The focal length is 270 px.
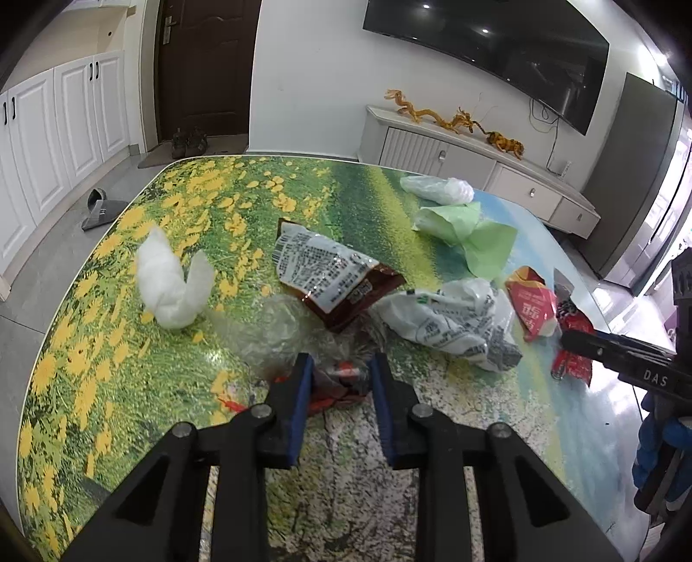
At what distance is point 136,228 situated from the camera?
0.621 feet

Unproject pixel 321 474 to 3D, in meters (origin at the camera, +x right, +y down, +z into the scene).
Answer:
(-0.010, 0.085, 0.101)

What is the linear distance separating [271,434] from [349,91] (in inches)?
55.27

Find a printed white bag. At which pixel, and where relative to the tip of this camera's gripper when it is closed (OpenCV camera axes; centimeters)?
[454,320], offset (6.0, -1.9, 0.2)

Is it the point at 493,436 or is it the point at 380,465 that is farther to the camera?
the point at 380,465

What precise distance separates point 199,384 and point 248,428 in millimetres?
72

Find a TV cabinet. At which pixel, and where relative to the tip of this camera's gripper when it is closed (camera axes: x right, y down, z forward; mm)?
[476, 160], offset (632, -653, 897)

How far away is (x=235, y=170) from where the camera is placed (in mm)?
276

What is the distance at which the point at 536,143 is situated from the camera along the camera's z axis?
1.152 metres

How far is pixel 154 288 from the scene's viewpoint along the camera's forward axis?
11.6 cm

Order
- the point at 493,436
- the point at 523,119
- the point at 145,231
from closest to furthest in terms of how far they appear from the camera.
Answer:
the point at 493,436
the point at 145,231
the point at 523,119

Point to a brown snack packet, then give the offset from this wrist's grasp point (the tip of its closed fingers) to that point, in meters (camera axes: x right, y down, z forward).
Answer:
(332, 281), offset (-0.004, -0.039, -0.007)

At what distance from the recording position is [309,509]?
8.9cm

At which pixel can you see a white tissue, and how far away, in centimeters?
[170, 281], 12.1 centimeters

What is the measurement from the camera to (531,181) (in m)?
1.090

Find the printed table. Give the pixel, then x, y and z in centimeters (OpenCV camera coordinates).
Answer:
(129, 389), at (-11.9, 5.5, 10.5)

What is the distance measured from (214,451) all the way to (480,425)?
139mm

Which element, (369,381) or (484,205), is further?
(484,205)

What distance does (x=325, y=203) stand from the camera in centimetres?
24.8

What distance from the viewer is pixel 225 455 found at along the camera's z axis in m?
0.055

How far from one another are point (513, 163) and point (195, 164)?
1379mm

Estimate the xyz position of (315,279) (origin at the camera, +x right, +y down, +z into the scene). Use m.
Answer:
(-0.012, -0.006, 0.125)
